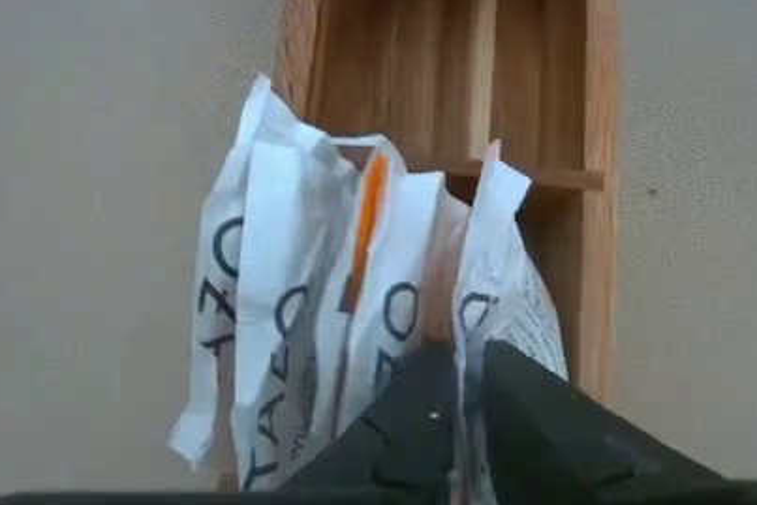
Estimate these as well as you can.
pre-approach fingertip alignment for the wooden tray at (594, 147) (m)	0.029 right and 0.032 up
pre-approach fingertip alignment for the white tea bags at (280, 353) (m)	0.032 left and 0.008 up
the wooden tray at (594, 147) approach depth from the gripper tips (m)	0.041
